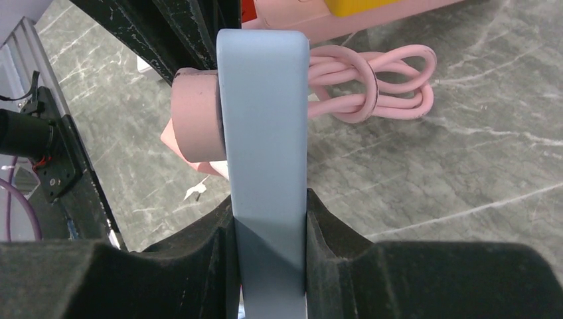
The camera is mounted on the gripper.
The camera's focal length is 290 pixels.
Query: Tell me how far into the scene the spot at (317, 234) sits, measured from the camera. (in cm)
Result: The spot at (317, 234) sits about 8.8 cm away.
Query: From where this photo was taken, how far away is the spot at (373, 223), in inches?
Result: Estimated at 9.6 in.
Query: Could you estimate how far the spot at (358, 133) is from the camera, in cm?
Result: It's about 26.4 cm away.
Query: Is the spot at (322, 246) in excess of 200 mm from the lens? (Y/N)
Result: N
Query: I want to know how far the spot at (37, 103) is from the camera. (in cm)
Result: Roughly 45.6 cm.
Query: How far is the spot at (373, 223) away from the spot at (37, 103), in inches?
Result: Estimated: 21.2 in.
